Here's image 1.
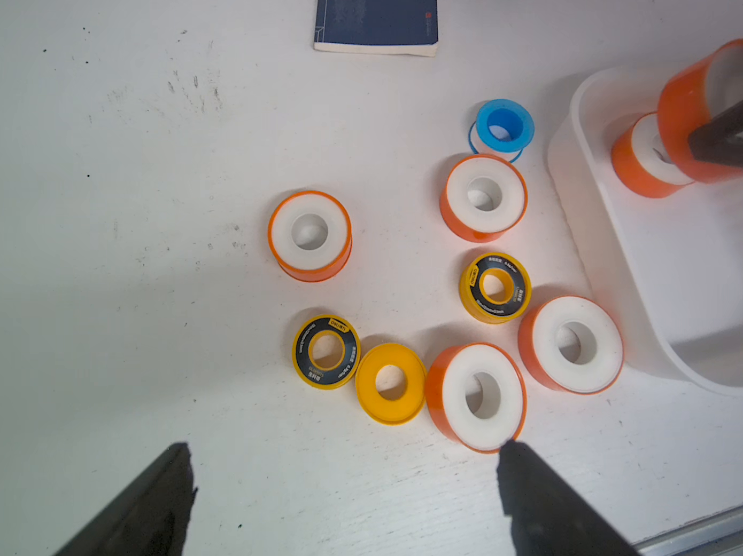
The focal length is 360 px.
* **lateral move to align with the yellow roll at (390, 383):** right by 0.026 metres
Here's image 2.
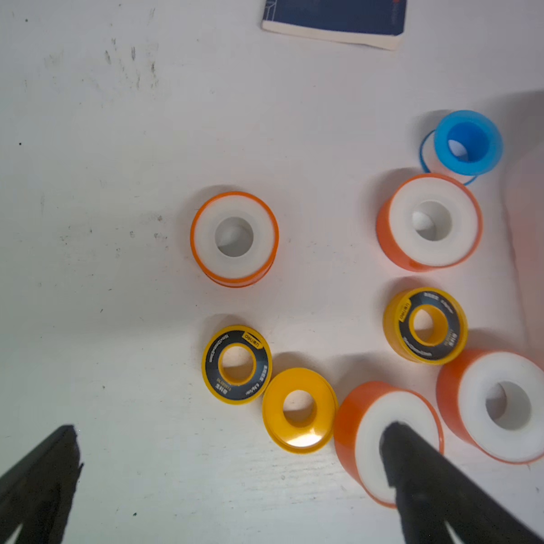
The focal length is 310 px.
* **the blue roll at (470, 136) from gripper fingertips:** 0.298 metres
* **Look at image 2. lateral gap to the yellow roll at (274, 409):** right by 0.025 metres
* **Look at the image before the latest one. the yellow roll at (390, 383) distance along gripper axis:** 0.155 metres
